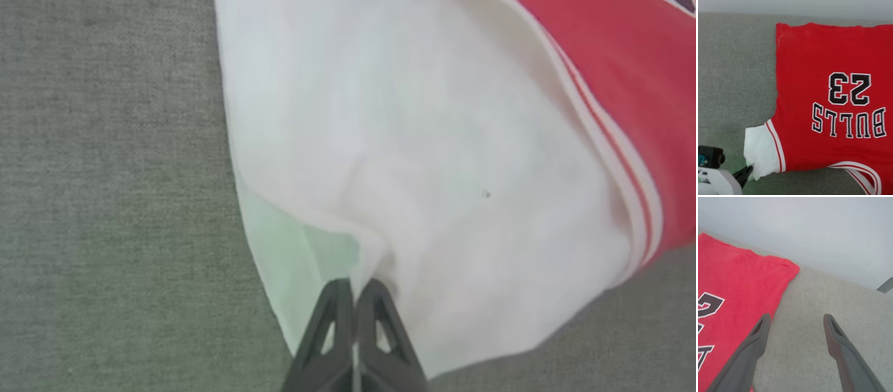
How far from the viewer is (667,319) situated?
0.177 m

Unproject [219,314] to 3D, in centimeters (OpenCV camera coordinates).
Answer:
(-3.8, 3.5, 13.6)

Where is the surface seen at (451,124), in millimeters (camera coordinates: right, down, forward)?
(32, -22, 143)

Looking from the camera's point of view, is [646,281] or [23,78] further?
[646,281]

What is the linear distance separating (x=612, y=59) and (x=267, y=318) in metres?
0.143

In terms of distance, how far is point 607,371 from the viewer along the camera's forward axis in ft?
0.566

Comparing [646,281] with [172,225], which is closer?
[172,225]

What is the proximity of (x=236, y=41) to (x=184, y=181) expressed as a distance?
43 millimetres

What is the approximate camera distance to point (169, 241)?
0.438 feet

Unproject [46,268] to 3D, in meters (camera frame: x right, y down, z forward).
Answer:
(-0.083, 0.020, 0.126)

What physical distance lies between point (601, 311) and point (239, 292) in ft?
0.436

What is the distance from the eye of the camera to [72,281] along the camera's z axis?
128mm

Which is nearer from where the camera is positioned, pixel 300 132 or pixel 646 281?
pixel 300 132

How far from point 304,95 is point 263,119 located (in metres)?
0.014

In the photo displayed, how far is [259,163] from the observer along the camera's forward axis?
0.438ft

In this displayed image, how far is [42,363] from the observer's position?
126 millimetres

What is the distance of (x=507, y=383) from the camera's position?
161 millimetres

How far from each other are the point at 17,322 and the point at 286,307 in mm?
73

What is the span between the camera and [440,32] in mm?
146

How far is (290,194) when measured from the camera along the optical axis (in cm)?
13.3

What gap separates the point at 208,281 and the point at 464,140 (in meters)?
0.088
